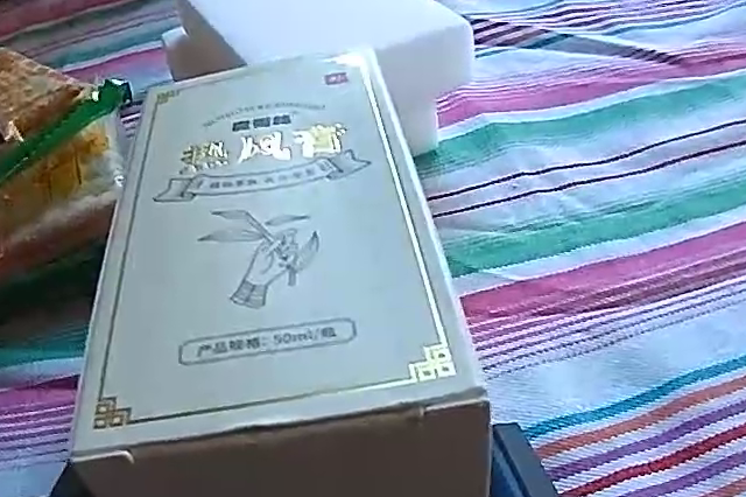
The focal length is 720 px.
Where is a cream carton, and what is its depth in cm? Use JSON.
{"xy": [280, 397], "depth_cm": 8.1}
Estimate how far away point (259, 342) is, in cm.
8.8
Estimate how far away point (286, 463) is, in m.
0.081
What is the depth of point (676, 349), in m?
0.128
